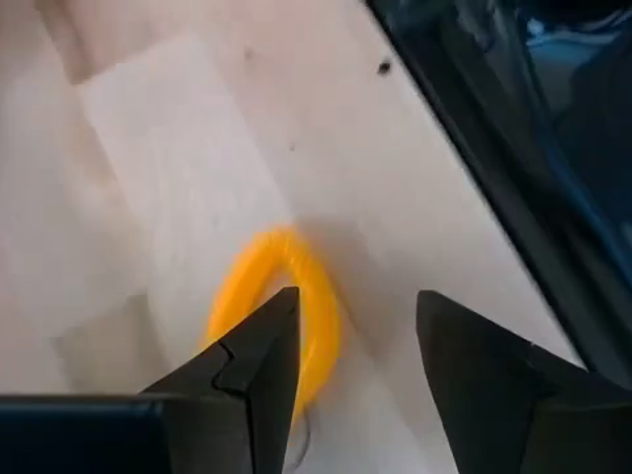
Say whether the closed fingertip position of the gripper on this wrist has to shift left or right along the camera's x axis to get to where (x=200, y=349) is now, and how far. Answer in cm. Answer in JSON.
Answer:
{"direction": "left", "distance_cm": 4.4}

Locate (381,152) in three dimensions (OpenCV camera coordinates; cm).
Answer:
(1.9, -2.5, 12.6)

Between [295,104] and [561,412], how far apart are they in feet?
0.346

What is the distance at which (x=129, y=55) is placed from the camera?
5.32 inches

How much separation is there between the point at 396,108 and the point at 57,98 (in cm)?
10.7

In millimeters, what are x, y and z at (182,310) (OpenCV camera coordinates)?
(-39, 21, 124)

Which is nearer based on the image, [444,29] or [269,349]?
[269,349]

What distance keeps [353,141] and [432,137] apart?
0.076 ft

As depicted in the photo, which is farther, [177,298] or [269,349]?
[177,298]

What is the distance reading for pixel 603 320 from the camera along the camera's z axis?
11.5 centimetres

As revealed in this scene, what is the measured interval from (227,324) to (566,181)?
0.103 meters

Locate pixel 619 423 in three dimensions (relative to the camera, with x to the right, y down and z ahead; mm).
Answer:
(32, 19, 44)

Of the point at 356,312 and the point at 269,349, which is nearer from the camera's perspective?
the point at 269,349

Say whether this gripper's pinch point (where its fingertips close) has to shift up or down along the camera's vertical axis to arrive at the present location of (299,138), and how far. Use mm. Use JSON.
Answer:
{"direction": "up", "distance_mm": 49}

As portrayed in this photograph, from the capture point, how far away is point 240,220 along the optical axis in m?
0.126

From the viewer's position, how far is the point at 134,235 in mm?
128

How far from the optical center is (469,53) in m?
0.124

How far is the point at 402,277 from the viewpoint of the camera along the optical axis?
0.396 ft

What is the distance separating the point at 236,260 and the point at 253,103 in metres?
0.048

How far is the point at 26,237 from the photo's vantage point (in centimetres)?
13.0

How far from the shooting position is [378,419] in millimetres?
116

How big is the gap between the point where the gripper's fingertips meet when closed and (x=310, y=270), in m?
0.017

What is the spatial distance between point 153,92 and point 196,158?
0.086 feet

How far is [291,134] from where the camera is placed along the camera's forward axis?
12.8 cm

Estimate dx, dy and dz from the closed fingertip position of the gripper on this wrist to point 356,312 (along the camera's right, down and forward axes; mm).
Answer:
(0, 2, 11)
